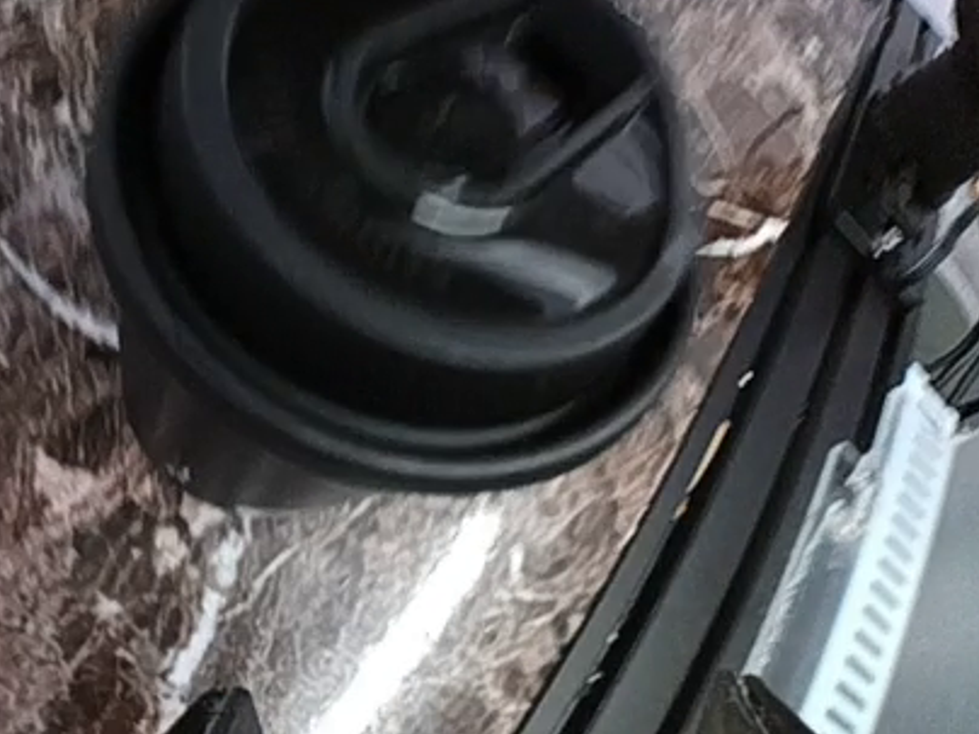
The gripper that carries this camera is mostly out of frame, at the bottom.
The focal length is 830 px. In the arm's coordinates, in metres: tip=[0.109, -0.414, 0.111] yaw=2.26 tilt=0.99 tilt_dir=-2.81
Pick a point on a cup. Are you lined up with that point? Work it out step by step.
Cup: pixel (401, 211)
Spot straight below the gripper: (277, 705)
Offset right in the picture ≈ -0.022 m (measured parallel to the ground, though from here the point appears right of the landing spot)
Offset up in the picture ≈ 0.054 m
Picture right, in the arm's axes = (cos(yaw), sin(yaw)) = (cos(2.26), sin(2.26)) = (-0.636, 0.772)
Picture up, in the arm's axes = (-sin(yaw), cos(yaw)) = (-0.772, -0.636)
Move = offset right × picture right + offset up × picture up = -0.022 × (-0.636, 0.772) + 0.054 × (-0.772, -0.636) = (-0.028, -0.051) m
Target = tip + move = (0.109, -0.414) + (-0.028, -0.051) = (0.081, -0.465) m
Length of the move = √((-0.028)² + (-0.051)²) = 0.058 m
Lined up (within 0.02 m)? 0.058 ≥ 0.02, so no
